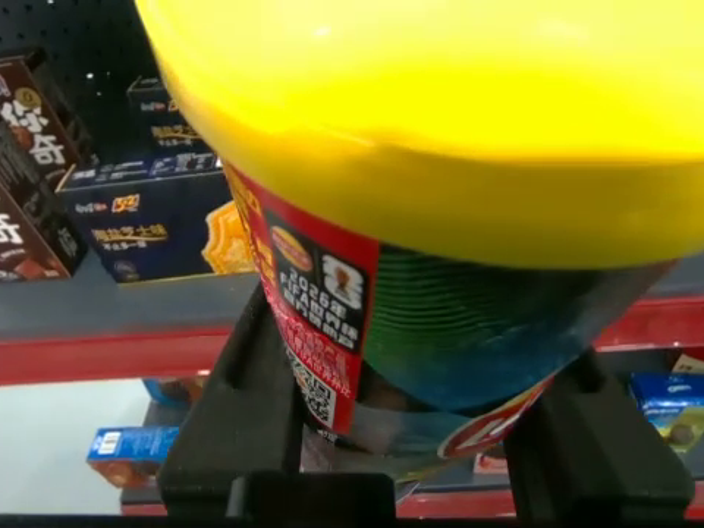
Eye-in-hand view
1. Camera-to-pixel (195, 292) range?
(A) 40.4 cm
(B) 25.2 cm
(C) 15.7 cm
A
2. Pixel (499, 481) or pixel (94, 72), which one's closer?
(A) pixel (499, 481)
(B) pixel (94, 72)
B
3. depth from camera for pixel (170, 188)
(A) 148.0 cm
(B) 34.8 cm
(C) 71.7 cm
B
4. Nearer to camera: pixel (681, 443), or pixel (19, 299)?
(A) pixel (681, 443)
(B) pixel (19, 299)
B
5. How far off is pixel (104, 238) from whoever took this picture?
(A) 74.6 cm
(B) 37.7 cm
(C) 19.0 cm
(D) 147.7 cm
B
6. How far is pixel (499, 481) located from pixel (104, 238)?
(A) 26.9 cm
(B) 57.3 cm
B
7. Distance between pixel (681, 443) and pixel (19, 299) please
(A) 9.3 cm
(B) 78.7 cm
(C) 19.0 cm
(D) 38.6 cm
B
